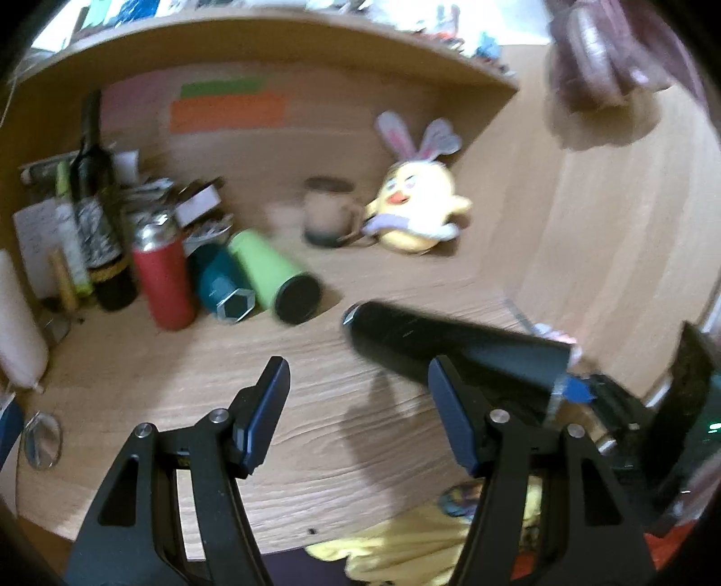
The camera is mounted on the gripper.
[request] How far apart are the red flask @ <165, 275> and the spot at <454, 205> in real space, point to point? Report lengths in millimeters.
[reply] Close to 444 mm.
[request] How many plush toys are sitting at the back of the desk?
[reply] There is one plush toy at the back of the desk.
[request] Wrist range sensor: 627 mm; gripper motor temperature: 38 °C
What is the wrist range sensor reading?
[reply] The wrist range sensor reads 627 mm.
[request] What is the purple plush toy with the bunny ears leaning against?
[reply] The plush toy is yellow; it's against the wooden back panel.
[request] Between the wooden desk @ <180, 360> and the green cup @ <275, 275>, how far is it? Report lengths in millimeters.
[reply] Just about 143 mm.
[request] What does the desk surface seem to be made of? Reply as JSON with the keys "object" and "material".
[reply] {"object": "desk surface", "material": "wood"}
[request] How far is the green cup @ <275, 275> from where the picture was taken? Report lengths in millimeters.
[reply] Roughly 295 mm.
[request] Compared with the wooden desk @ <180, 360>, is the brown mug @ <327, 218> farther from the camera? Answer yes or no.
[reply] Yes
